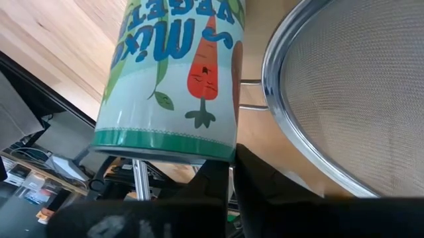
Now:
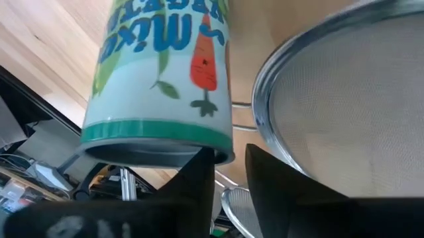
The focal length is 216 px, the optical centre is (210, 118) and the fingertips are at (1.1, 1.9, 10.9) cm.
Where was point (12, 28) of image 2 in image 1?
[16, 18]
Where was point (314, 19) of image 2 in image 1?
out of view
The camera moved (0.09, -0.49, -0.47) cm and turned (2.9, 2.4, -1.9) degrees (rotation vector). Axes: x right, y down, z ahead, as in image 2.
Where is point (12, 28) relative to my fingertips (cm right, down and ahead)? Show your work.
Same point in image 1: (16, 18)
Lens distortion: small
With the camera's turn undone = (16, 18) rotated by (-2.9, -2.4, 1.9) degrees = (7, 21)
Shift in y = 21 - 28 = -7 px, too small to triangulate
Estimated depth ≈ 20.1 cm
Right of the camera ≈ -18.6 cm
Down from the camera ≈ -8.5 cm
Offset = (right, down, depth) - fingertips = (-18.6, -8.5, 20.1) - (1.1, 1.9, 10.9) = (-19.7, -10.4, 9.2) cm
Is that point where the fingertips would close? no
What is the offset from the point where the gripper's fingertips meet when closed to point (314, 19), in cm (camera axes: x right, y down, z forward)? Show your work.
Same point in image 1: out of view, so can't triangulate
Estimated depth ≈ 10.8 cm
Right of the camera = (x - centre x) * depth / focal length = (314 - 210) * 10.8 / 216 = 5.2 cm
Down from the camera = (y - centre y) * depth / focal length = (19 - 118) * 10.8 / 216 = -5.0 cm
Offset = (right, down, depth) - fingertips = (5.2, -5.0, 10.8) - (1.1, 1.9, 10.9) = (4.1, -6.9, -0.1) cm
Is that point where the fingertips would close? no
